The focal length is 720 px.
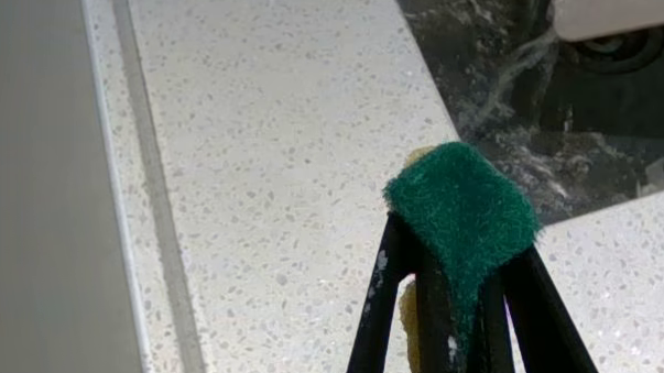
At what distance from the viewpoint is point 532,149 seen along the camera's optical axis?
0.640 metres

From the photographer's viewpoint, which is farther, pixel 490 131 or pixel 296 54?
pixel 490 131

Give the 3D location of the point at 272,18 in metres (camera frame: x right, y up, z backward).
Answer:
(-0.034, 0.100, -0.444)

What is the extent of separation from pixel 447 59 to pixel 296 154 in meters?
0.361

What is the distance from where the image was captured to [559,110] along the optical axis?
2.170 ft

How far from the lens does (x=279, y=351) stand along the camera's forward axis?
0.323 m

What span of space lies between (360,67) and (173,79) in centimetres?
10.7

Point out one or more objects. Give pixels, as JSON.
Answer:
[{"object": "green scouring sponge", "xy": [465, 214]}]

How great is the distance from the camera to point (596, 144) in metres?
0.636

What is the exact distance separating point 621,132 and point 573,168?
2.61 inches

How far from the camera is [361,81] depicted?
0.408m

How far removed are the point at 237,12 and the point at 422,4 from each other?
34.4cm

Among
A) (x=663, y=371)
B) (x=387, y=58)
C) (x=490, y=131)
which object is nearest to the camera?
(x=663, y=371)

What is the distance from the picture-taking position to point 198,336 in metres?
0.332

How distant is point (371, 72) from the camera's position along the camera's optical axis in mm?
411

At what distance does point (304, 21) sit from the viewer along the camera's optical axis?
43.9cm

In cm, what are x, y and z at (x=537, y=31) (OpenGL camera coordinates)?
(20.7, 15.5, -71.9)

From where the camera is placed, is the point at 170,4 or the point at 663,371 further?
the point at 170,4
